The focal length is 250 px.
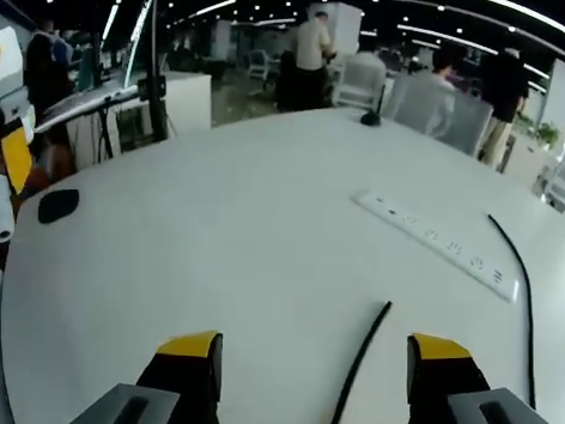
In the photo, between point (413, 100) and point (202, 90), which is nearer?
point (413, 100)

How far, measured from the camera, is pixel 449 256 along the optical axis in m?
0.300

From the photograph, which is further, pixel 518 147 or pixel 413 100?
pixel 518 147

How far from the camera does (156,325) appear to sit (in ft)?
0.677

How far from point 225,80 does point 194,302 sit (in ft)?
17.475

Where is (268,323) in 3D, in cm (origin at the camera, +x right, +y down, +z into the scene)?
(-1.4, 10.4, 22.2)

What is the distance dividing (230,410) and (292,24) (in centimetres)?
554.1

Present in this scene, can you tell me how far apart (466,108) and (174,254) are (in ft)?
3.447

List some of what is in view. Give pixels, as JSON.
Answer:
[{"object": "cable", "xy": [353, 370]}]

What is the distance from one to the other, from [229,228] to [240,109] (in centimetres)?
356.5

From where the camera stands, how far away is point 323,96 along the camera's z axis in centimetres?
327.2

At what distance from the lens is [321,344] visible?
0.206 m

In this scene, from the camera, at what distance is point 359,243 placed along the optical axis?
1.043ft

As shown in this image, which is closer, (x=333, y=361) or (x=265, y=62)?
(x=333, y=361)

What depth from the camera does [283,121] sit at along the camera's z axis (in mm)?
729

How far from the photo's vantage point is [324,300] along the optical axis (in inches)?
9.68

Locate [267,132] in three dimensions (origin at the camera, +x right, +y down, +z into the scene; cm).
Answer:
(-4.1, -20.7, 63.9)

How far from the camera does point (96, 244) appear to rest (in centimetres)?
28.0
